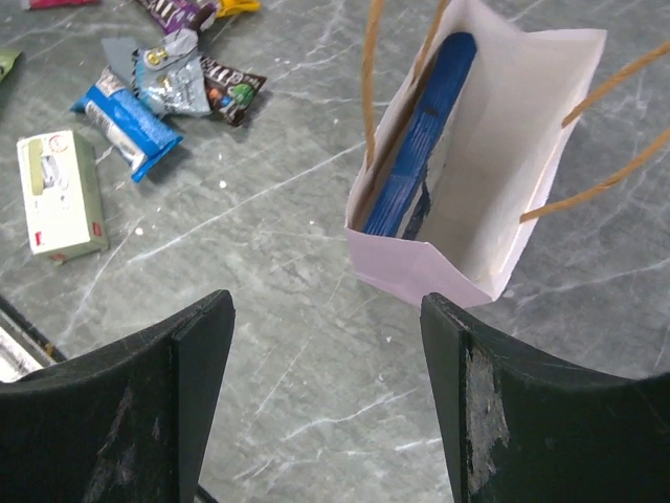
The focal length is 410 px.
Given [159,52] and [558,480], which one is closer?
[558,480]

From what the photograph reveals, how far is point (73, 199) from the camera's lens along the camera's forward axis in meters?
0.377

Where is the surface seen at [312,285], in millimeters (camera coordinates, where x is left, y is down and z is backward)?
(29, 35, -396)

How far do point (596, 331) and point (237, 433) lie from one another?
34.9cm

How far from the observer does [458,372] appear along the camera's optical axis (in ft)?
0.347

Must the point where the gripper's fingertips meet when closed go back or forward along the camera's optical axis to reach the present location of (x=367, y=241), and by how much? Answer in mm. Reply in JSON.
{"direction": "forward", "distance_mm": 59}

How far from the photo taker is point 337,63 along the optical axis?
43.1cm

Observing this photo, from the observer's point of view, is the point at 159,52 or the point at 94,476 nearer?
the point at 94,476

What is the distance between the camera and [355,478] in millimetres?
370

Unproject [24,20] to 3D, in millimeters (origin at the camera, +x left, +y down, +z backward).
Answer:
(347, -248, -445)

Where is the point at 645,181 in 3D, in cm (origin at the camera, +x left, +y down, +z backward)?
(-30.2, -6.7, -40.7)

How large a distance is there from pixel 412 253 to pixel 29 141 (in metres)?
0.385

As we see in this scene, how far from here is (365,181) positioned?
0.705 ft

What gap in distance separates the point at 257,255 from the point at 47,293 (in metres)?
0.209

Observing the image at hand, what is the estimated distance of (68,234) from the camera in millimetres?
372

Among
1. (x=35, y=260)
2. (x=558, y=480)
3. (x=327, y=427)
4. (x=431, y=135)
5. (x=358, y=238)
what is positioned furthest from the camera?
(x=35, y=260)

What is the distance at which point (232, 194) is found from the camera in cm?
41.1

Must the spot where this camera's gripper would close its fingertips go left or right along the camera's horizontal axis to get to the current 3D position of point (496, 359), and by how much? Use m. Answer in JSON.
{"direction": "right", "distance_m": 0.035}

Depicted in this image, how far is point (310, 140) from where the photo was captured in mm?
418

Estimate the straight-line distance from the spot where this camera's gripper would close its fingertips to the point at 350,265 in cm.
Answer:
24.9

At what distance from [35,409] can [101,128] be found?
426mm

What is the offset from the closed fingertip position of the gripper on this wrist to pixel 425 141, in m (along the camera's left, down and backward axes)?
(-0.049, -0.076, -0.078)

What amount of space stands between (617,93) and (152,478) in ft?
1.675

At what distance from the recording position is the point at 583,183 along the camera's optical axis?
407mm

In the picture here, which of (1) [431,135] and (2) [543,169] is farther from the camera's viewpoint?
(1) [431,135]

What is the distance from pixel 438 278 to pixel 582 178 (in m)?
0.281

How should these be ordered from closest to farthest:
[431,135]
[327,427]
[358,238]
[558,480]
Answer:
[558,480] < [358,238] < [431,135] < [327,427]
